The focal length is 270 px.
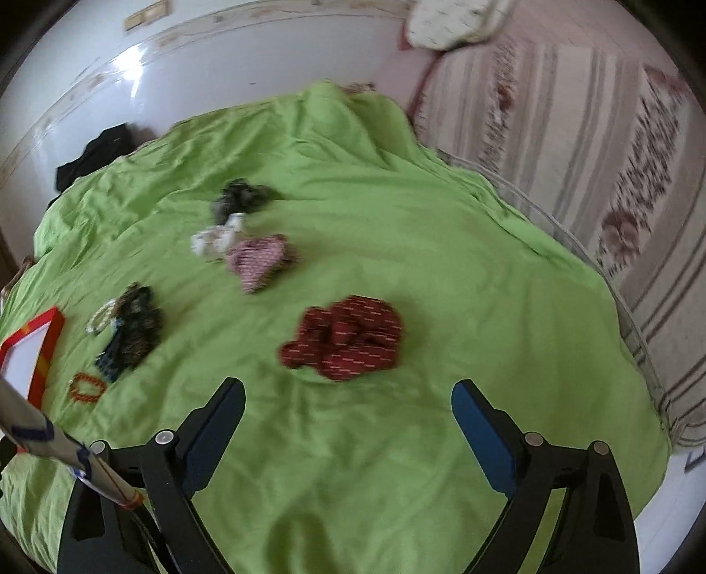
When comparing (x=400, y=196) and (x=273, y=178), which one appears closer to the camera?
(x=400, y=196)

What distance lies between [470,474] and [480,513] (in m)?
0.03

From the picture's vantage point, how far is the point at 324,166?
0.42 m

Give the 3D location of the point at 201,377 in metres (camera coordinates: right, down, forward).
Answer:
(-0.132, 0.066, 0.214)

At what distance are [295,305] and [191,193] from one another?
41.1 centimetres

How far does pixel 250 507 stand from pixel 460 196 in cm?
46.3

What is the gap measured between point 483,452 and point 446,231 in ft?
0.96

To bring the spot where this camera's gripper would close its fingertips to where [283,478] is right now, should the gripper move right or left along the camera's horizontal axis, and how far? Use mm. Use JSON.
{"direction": "left", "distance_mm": 44}

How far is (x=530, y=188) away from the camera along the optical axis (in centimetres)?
28.9

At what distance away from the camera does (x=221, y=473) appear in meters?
0.15

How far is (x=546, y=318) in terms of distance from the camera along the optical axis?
210mm

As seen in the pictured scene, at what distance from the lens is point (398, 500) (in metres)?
0.13

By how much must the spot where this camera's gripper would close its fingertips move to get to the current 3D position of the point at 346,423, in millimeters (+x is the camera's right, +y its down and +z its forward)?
(-2, 43, 41)

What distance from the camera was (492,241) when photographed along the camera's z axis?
12.12 inches

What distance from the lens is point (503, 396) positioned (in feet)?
0.55

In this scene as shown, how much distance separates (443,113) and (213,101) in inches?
26.91

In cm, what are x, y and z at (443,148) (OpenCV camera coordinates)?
(19.1, -31.3, 45.3)

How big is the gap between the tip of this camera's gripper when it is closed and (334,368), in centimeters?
6.2

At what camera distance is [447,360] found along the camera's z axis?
208 mm

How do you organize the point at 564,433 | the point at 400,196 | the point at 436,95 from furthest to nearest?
the point at 436,95, the point at 400,196, the point at 564,433

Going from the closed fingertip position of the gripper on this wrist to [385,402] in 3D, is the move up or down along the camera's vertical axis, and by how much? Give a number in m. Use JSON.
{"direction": "down", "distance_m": 0.032}

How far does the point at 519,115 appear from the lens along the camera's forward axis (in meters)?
0.26

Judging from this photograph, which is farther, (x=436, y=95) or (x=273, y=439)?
(x=436, y=95)

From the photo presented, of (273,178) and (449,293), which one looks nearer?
(449,293)

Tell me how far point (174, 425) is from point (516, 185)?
50.3cm

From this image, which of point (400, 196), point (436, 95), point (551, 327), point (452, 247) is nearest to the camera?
point (551, 327)

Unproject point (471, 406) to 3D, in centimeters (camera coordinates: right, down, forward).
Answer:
(4.6, 3.8, 8.9)
